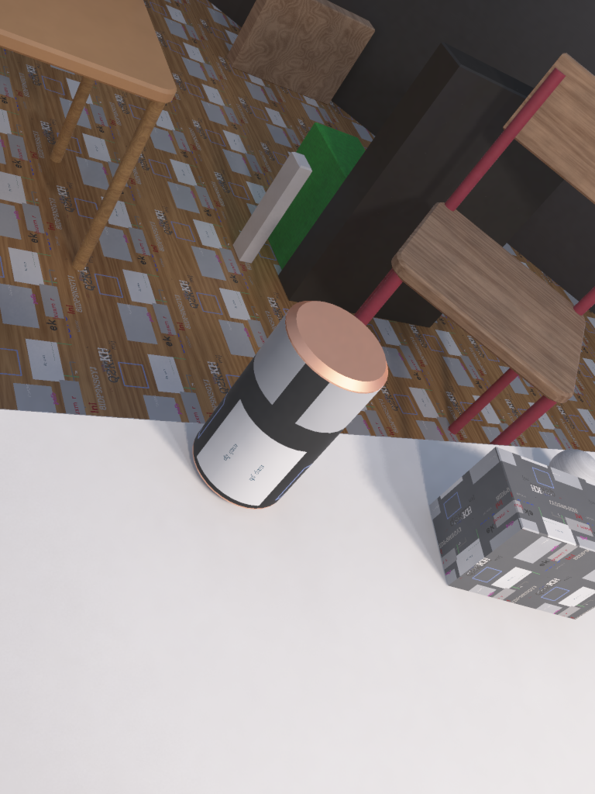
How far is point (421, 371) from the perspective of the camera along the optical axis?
7.291ft

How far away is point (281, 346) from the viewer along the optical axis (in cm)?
42.0

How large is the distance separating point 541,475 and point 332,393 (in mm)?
206

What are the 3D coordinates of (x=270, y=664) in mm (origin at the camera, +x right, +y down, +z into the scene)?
(-14, 142, 424)

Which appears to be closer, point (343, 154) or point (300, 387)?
point (300, 387)

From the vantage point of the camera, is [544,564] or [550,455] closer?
[544,564]

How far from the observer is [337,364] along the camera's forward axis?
1.362ft

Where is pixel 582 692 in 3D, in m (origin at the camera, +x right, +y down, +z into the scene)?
(0.193, 0.200, 0.542)

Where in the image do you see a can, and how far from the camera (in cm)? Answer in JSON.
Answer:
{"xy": [289, 404], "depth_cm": 42.5}

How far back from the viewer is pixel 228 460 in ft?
1.510

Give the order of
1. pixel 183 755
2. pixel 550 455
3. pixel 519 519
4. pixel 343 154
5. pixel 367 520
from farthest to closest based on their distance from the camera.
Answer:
1. pixel 343 154
2. pixel 550 455
3. pixel 367 520
4. pixel 519 519
5. pixel 183 755

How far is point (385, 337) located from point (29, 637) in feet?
6.317

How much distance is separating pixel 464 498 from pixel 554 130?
1.352 metres

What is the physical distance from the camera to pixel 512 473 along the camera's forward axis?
52.8cm

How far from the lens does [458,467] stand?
63.7 cm

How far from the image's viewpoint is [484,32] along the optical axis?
289.1 cm

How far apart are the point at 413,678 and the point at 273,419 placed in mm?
177

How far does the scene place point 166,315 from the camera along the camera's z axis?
5.861 feet
